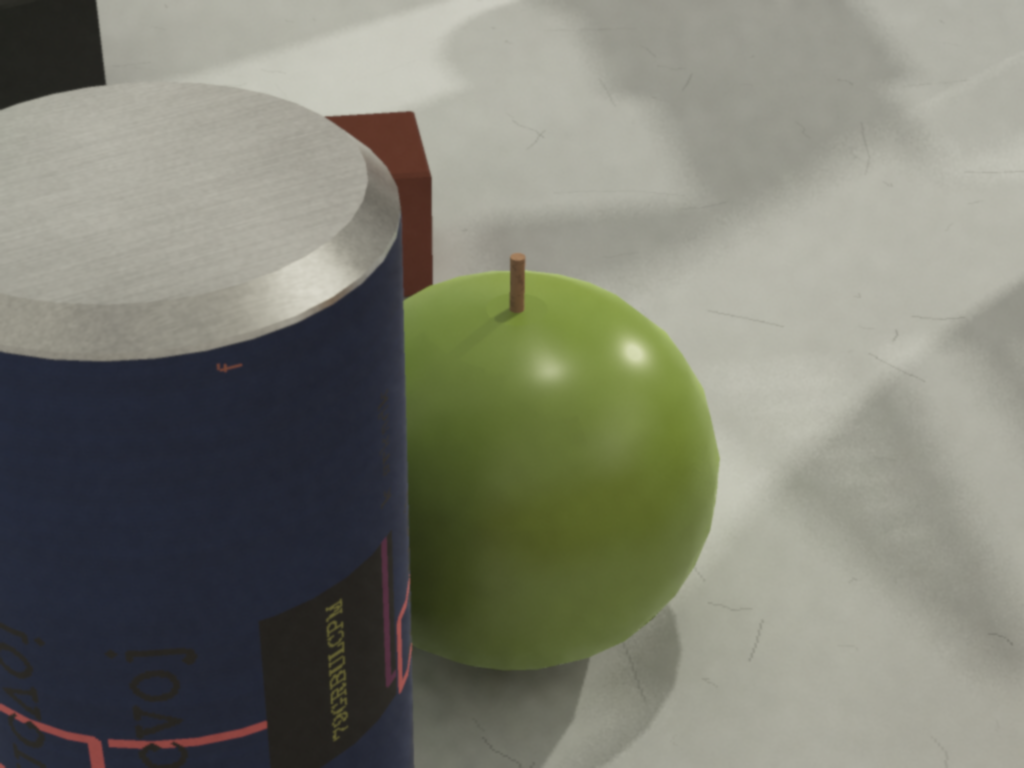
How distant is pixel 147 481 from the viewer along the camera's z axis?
22.7 cm

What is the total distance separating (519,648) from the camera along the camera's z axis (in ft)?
1.051

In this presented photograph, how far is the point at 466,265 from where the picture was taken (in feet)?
1.521

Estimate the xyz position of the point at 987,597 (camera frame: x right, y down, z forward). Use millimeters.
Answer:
(90, 40, 365)

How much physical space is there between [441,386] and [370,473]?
0.065 metres

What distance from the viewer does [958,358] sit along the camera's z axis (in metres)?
0.433

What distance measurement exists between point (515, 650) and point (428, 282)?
0.147m

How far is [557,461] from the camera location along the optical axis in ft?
1.005

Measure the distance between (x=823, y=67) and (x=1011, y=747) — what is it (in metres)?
0.274

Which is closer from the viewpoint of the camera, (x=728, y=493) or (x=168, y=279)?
(x=168, y=279)

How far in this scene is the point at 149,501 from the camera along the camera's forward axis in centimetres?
22.9

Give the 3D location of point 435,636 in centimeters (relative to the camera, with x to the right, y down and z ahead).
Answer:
(-1.3, 4.2, 32.2)

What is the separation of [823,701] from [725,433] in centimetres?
8.2

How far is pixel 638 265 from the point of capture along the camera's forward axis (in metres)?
0.465

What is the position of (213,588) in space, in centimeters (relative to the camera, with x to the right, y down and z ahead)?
(-3.7, 2.5, 23.8)

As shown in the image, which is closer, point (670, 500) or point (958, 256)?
point (670, 500)

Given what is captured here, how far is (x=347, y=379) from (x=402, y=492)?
0.032m

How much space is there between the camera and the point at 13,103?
1.651 ft

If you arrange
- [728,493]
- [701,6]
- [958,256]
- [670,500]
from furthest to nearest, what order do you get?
1. [701,6]
2. [958,256]
3. [728,493]
4. [670,500]

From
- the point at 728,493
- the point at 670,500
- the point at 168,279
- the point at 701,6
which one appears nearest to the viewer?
the point at 168,279

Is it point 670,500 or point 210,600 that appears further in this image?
point 670,500

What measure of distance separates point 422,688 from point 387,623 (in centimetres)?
7.9

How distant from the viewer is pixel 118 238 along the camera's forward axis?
0.230 metres
